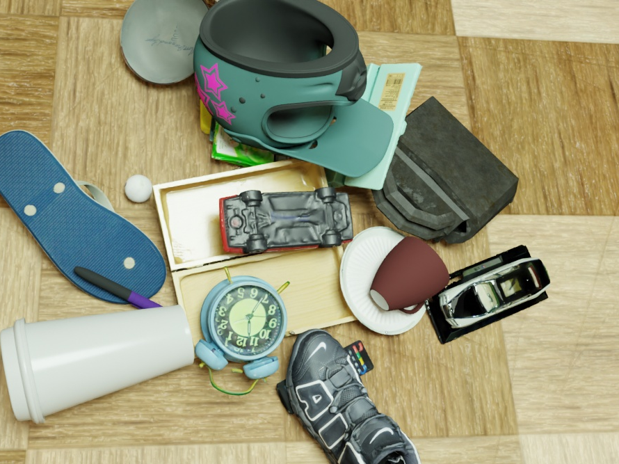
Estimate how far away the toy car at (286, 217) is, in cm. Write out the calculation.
Opposite edges: (219, 224), (351, 213)
Actual size ≈ 17.9 cm
Size in the image = √((351 − 219)² + (224 − 213)²) = 132 px
Focal length ≈ 640 px
Distance = focal length × actual size ÷ size in the image = 640 × 17.9 ÷ 132 = 86.8 cm
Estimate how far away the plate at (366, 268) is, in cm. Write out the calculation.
Opposite edges: (365, 229), (396, 335)
Actual size ≈ 15.8 cm
Size in the image = √((396 − 365)² + (335 − 229)²) = 110 px
Distance = focal length × actual size ÷ size in the image = 640 × 15.8 ÷ 110 = 91.9 cm
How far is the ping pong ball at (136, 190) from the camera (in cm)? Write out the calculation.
Opposite edges: (138, 174), (138, 203)
Actual size ≈ 4.2 cm
Size in the image = 203 − 174 = 29 px
Distance = focal length × actual size ÷ size in the image = 640 × 4.2 ÷ 29 = 92.7 cm
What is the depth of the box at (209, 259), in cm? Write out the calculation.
Opposite edges: (171, 279), (341, 246)
Actual size ≈ 24.5 cm
Size in the image = √((341 − 171)² + (279 − 246)²) = 173 px
Distance = focal length × actual size ÷ size in the image = 640 × 24.5 ÷ 173 = 90.6 cm
